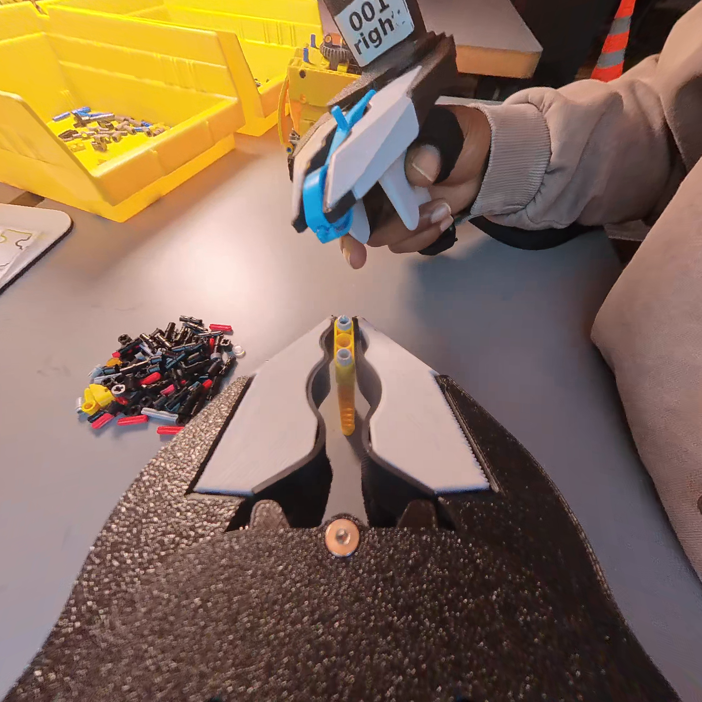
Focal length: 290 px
Q1. What distance is the spot at pixel (151,45) from the camera at? Give it in centimeters. Round it.
A1. approx. 34 cm

Q2. Going by depth from the camera, is the spot at pixel (221,174) the nearer one relative to the spot at pixel (463,456)?
A2. no

Q3. Say how far the spot at pixel (221,174) is from the spot at pixel (151,45). Give it in centimeters. Round it.
A3. approx. 16 cm

Q4. What is the distance between the camera and the spot at pixel (34,381)? Give it in centimeters. Round it.
A4. approx. 20 cm

Q5. How far does the camera sit from the spot at pixel (577,158)? Give it in centimeters. Round it.
A5. approx. 23 cm

Q6. Distance of the spot at pixel (601,225) from the lens? Give it in centimeters. Round it.
A6. approx. 31 cm

Q7. What depth does the camera see the spot at pixel (162,80) at? Give it in centimeters. Round it.
A7. approx. 36 cm

